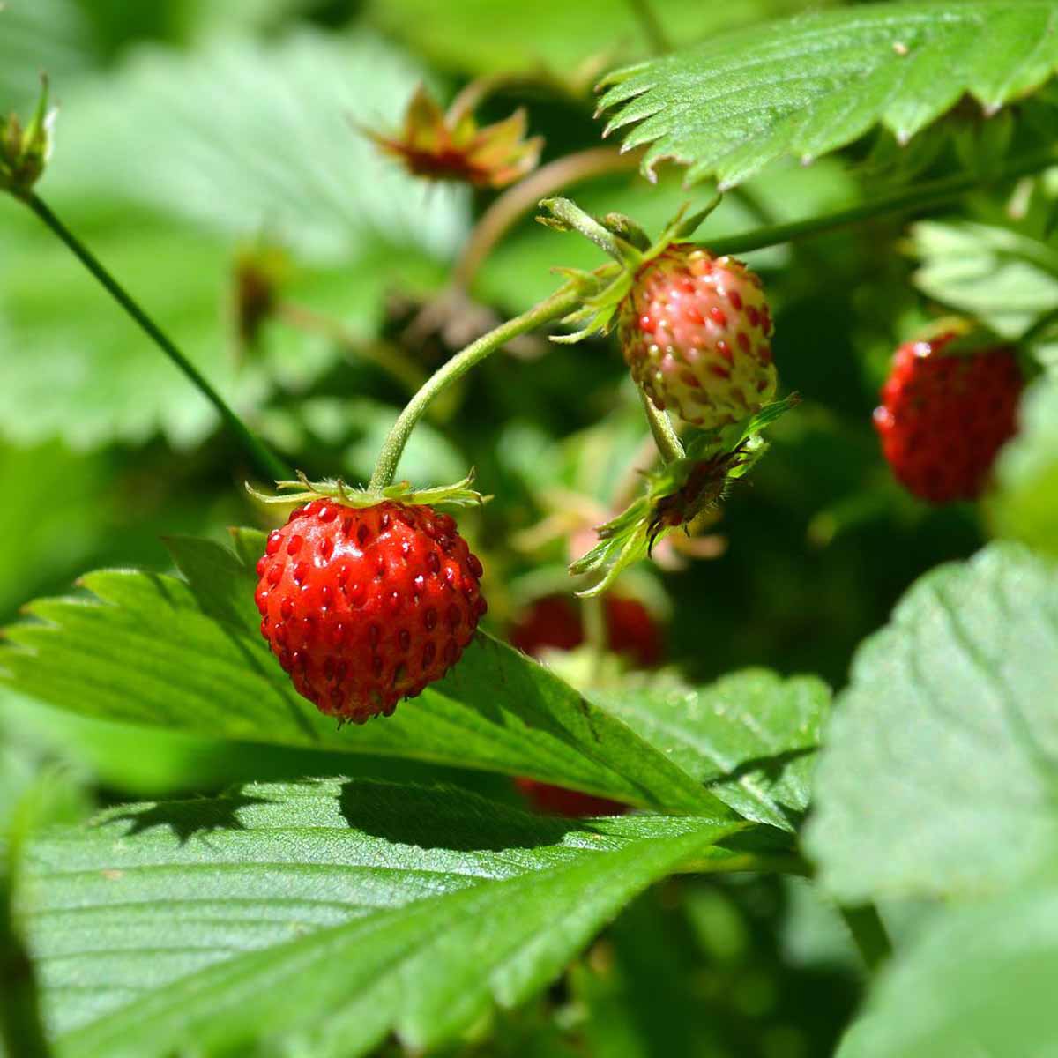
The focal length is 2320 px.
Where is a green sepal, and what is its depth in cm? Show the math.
Position in the image: (370, 495)
Endpoints: (248, 491), (491, 497)
Apparent size = √((491 - 248)² + (497 - 491)²) = 243 px
True size ≈ 1.5 cm
Depth = focal length × true size / apparent size = 2320 × 1.5 / 243 = 14.3 cm
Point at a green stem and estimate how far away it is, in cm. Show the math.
Position in the image: (163, 343)
Endpoints: (30, 192), (284, 476)
Apparent size = √((284 - 30)² + (476 - 192)²) = 381 px
True size ≈ 2.5 cm
Depth = focal length × true size / apparent size = 2320 × 2.5 / 381 = 15.2 cm
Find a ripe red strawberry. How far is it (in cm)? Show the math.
Position in the image: (366, 603)
Endpoints: (264, 637), (480, 565)
Apparent size = √((480 - 264)² + (637 - 565)²) = 228 px
True size ≈ 1.4 cm
Depth = focal length × true size / apparent size = 2320 × 1.4 / 228 = 14.2 cm
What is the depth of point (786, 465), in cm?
21.0
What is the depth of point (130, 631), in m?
0.149
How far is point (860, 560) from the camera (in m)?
0.213
